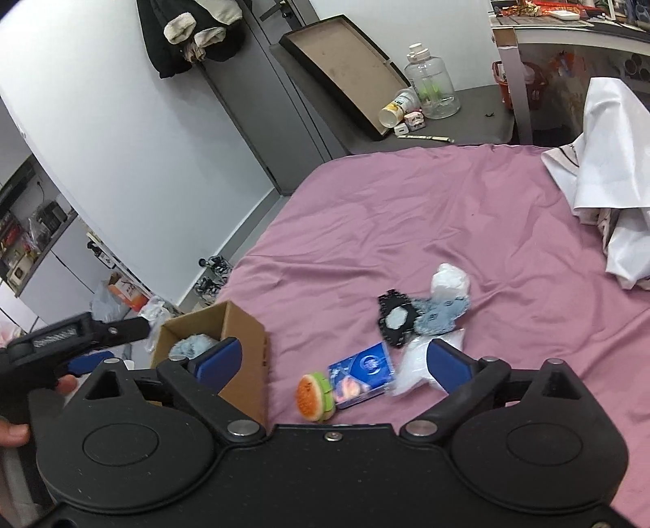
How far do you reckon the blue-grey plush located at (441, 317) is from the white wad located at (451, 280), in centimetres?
5 cm.
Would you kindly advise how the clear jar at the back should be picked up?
Gently, with a steady grip.
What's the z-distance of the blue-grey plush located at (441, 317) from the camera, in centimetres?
29 cm.
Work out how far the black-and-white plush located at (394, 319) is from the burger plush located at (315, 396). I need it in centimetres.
12 cm.
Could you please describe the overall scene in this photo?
A black gripper with blue pads is held over a surface covered with a pink sheet, where a few small items and an open cardboard box are resting. Behind it, a grey surface holds a clear jar and a dark-edged tray, and there is a cluttered shelf at the upper right. A white wall and part of another room are visible on the left.
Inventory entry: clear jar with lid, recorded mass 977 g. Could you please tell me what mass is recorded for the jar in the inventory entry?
The recorded mass is 977 g.
